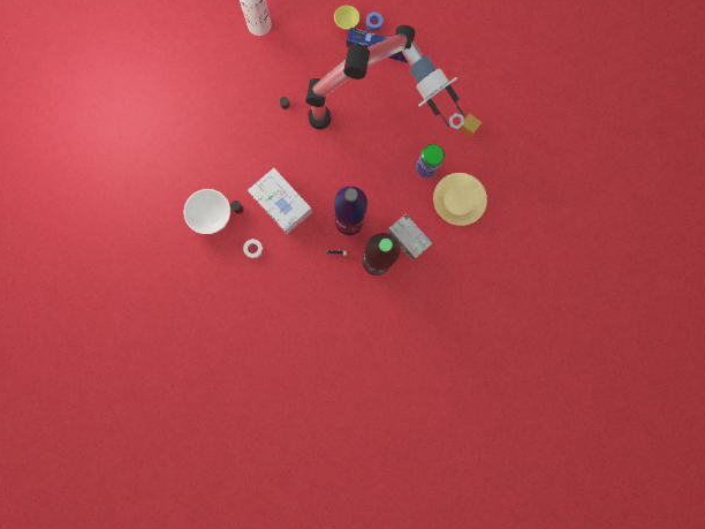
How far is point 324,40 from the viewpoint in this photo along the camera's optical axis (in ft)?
5.01

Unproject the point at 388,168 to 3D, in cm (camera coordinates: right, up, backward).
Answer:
(11.4, 30.1, -148.0)

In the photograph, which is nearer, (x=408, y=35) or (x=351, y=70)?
(x=351, y=70)

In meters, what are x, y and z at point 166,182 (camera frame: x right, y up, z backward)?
(-0.574, 0.253, -1.458)

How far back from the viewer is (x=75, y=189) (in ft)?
4.75

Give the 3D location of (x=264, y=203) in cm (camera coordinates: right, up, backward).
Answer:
(-26.0, 18.1, -139.5)

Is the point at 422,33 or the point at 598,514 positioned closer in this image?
the point at 598,514

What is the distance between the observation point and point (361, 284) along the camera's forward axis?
1.43 meters

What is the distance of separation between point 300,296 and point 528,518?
922 millimetres

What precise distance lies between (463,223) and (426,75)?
0.44 metres

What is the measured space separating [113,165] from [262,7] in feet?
2.16

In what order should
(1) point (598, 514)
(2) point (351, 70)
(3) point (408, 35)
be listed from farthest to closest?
(1) point (598, 514) > (3) point (408, 35) > (2) point (351, 70)

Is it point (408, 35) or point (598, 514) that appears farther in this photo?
point (598, 514)

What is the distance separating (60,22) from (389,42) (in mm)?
1093

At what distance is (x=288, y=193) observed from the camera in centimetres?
140.1

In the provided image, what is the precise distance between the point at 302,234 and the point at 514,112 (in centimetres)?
78.3

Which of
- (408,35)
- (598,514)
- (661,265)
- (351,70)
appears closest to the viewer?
(351,70)

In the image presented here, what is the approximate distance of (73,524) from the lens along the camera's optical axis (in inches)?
52.50

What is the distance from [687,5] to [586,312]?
109.8 cm

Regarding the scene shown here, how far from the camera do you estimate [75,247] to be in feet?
4.68

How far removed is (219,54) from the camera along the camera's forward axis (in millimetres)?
1513

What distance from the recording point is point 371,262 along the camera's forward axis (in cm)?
121.1

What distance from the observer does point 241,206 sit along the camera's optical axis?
1416 mm
